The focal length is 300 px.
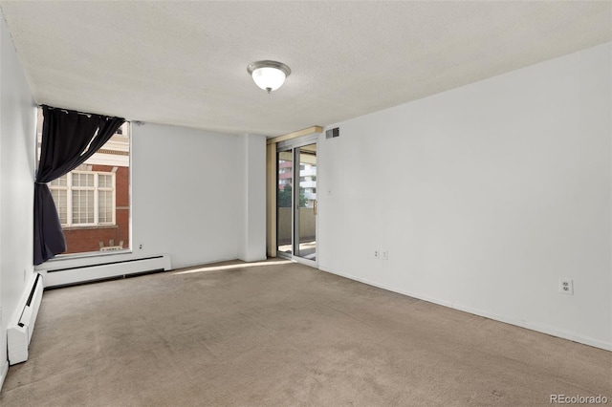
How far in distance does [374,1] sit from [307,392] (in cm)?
247

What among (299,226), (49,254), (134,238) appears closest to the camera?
(49,254)

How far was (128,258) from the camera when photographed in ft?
15.8

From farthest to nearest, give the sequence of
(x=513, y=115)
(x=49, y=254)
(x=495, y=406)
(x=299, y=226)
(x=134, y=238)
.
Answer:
1. (x=299, y=226)
2. (x=134, y=238)
3. (x=49, y=254)
4. (x=513, y=115)
5. (x=495, y=406)

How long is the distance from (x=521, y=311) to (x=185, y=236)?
492 centimetres

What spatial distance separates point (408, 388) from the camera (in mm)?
1954

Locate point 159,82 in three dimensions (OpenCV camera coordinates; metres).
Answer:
(-1.53, -1.26, 3.17)

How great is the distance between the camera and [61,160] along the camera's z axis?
404 centimetres

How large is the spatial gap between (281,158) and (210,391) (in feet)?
16.1

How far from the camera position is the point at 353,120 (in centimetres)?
463

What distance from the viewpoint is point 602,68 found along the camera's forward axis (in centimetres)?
245

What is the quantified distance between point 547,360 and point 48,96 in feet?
18.5

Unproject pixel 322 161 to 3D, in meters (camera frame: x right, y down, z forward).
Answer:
(0.28, -0.71, 5.15)

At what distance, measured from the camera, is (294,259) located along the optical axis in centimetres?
588

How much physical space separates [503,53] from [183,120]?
4.26 metres

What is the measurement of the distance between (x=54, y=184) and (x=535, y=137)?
659 cm

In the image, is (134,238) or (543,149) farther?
(134,238)

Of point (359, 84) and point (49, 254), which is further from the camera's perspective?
point (49, 254)

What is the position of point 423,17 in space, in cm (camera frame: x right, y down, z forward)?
(79, -125, 204)

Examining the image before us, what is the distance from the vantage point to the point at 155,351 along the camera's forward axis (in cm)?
244

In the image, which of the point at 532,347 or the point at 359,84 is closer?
the point at 532,347

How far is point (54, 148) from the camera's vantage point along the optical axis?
4.00m

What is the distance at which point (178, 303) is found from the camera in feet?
11.7
